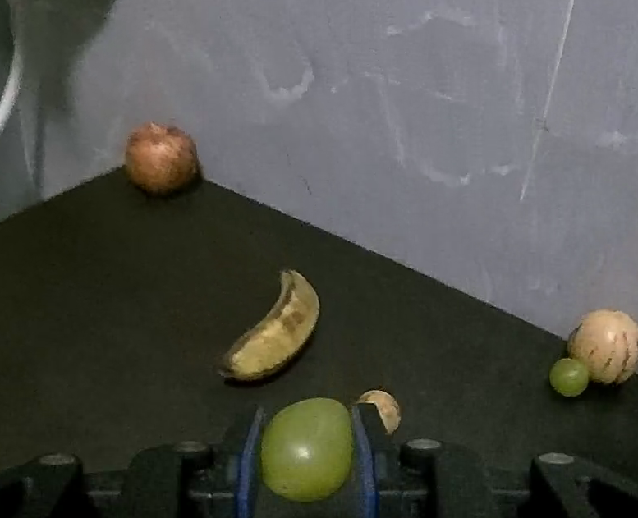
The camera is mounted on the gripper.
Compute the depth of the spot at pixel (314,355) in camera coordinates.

roughly 39.0 centimeters

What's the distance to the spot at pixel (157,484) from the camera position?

roughly 9.2 centimeters

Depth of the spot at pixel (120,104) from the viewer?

roughly 59.7 centimeters

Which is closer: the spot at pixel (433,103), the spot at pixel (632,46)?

the spot at pixel (632,46)

